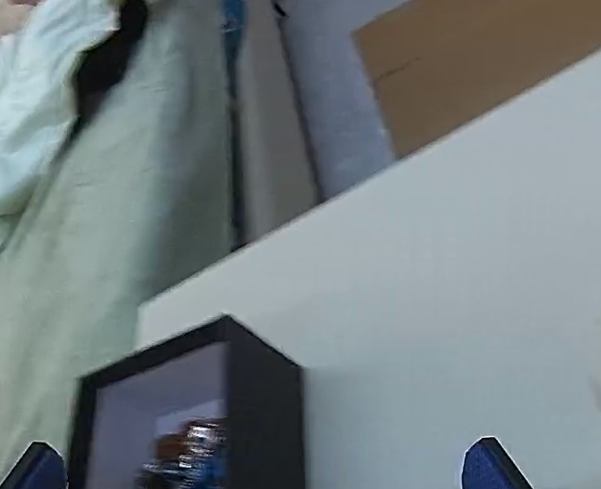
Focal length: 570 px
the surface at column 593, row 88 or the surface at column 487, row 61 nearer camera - The surface at column 593, row 88
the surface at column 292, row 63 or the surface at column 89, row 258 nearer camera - The surface at column 89, row 258
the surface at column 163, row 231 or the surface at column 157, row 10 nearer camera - The surface at column 163, row 231
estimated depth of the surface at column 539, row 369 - 8.2 inches
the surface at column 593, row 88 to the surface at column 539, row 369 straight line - 5.9 inches
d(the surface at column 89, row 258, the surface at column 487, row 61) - 32.7 inches
